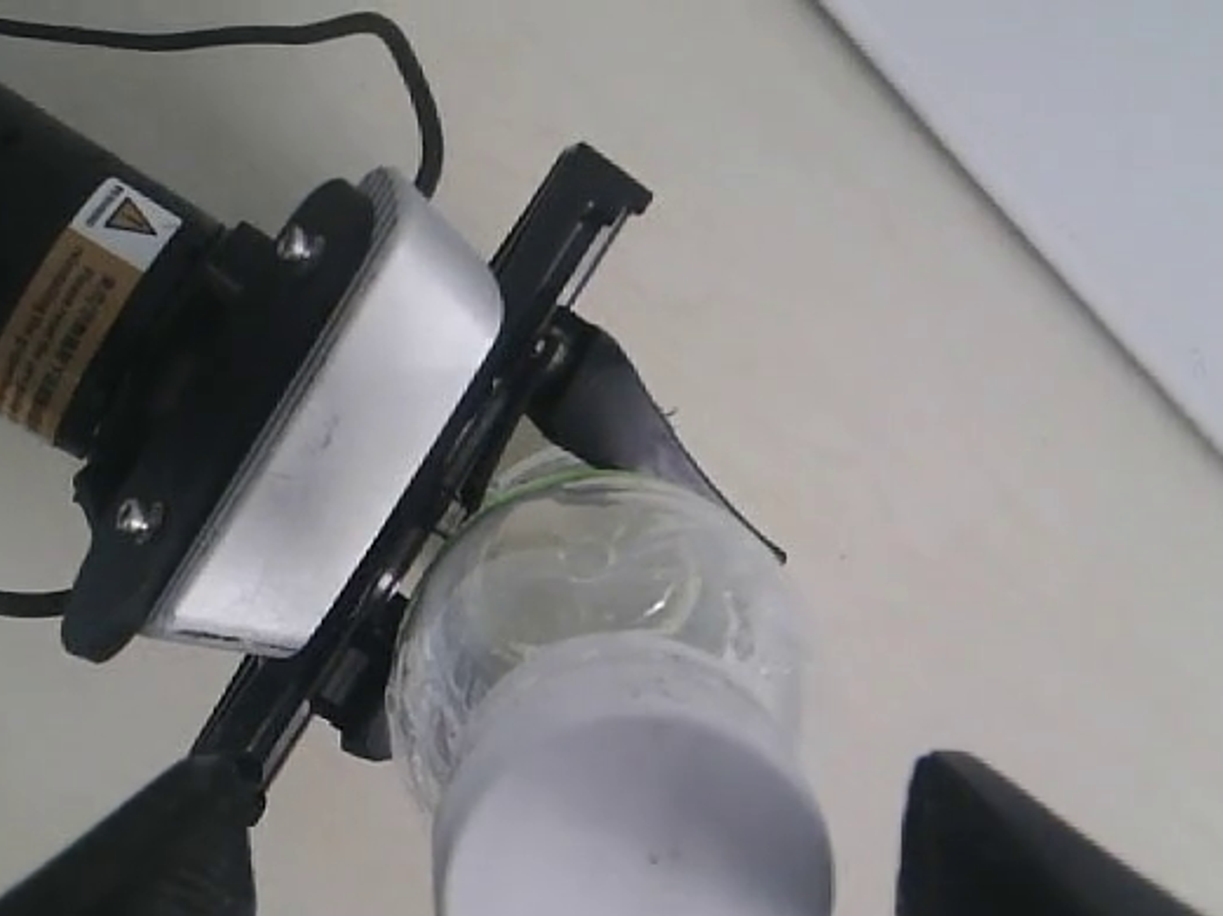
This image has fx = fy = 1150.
Determine the distance from the label seen at x=78, y=294 to the white bottle cap seen at x=634, y=856. Answer in cm. Write numbers in words.
Fifteen centimetres.
which one is more distant the white bottle cap or the label seen at x=78, y=294
The label.
In the real world, how long is the label seen at x=78, y=294? Answer in cm. Write numbers in words.
Five centimetres.
